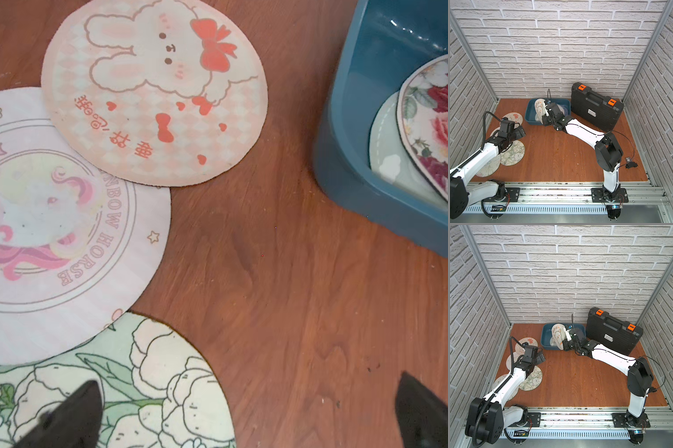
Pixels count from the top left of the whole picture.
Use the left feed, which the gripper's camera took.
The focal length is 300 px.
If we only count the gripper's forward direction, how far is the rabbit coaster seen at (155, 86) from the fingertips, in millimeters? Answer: 198 mm or so.
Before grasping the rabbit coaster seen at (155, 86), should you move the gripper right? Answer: no
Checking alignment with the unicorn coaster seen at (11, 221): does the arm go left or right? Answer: Left for the unicorn coaster seen at (11, 221).
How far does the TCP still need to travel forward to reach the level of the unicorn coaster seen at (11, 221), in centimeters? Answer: 11.0 cm or so.
